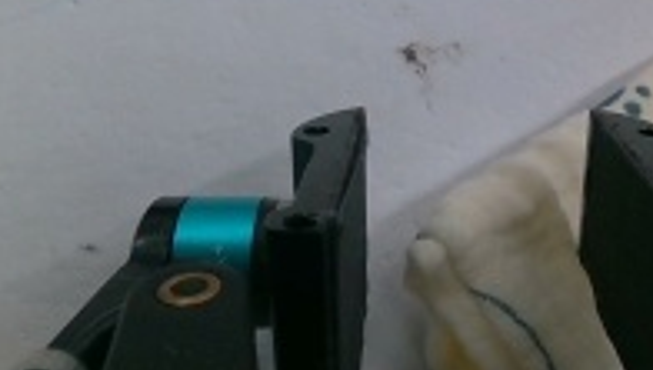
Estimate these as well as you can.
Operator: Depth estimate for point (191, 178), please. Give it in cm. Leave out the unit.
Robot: 11.7
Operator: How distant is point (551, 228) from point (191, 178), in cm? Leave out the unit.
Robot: 5.6
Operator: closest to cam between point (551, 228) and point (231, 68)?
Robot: point (551, 228)
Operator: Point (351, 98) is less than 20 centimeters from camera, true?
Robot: Yes.
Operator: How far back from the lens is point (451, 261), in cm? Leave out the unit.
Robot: 9.4
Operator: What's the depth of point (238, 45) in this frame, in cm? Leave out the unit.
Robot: 13.0
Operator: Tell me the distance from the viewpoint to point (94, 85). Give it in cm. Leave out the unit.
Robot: 12.1
